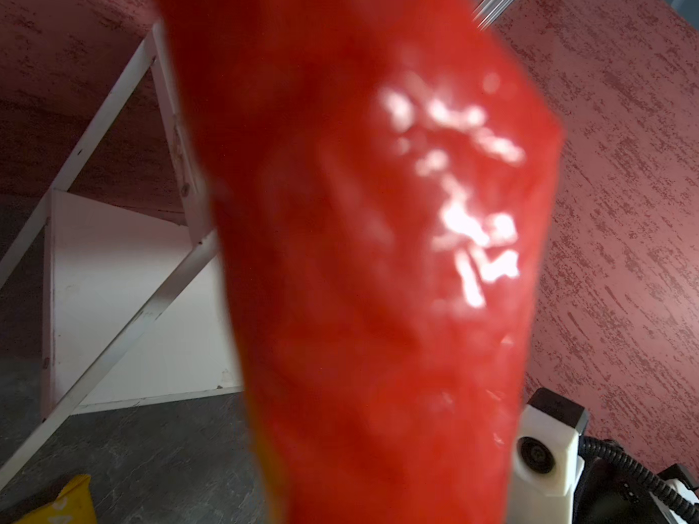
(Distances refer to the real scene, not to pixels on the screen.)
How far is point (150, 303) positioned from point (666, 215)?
81.1 centimetres

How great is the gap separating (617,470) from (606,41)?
84.9cm

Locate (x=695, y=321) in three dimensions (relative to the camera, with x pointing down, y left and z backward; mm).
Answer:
(106, -652, -552)

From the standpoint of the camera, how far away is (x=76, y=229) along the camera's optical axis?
0.343 m

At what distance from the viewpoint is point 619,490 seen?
2.61 inches

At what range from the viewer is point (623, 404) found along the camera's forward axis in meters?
0.614

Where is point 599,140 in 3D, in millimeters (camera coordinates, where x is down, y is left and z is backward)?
(-233, -511, -620)

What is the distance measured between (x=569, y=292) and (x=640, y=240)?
16.3 cm

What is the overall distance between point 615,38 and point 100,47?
0.855m

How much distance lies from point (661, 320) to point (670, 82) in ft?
1.419

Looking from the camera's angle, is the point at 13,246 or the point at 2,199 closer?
the point at 13,246

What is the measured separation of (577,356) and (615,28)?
63.3cm

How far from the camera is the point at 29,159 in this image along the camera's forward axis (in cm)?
49.5

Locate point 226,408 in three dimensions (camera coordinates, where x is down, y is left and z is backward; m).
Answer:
(0.196, 0.171, -0.526)

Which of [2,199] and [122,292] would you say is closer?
[122,292]

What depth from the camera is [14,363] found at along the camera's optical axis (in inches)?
15.83

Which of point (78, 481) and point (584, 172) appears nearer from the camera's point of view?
point (78, 481)

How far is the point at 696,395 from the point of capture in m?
0.556

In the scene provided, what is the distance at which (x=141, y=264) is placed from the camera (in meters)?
0.366

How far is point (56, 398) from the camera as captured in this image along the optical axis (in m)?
0.258

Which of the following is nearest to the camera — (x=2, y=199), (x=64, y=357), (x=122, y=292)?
(x=64, y=357)

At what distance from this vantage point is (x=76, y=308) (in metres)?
0.301

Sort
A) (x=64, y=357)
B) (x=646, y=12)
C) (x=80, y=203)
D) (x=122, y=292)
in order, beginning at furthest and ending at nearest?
(x=646, y=12)
(x=80, y=203)
(x=122, y=292)
(x=64, y=357)
